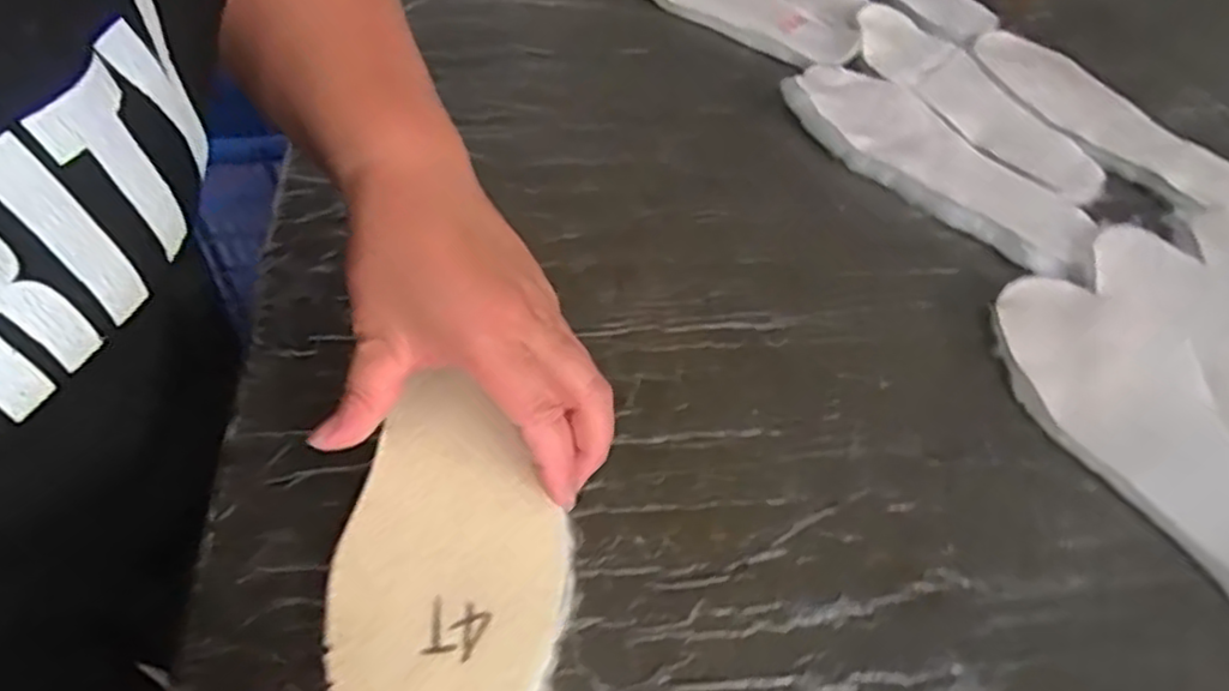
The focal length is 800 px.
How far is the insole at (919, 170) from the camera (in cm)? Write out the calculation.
Endpoints: (783, 80), (1089, 255)
Actual span ~ 25.6 cm
Span in the image = sqrt((1089 - 783)**2 + (255 - 80)**2) = 353 px
Depth = focal length * actual span / span in the image = 800 * 25.6 / 353 = 58.0 cm
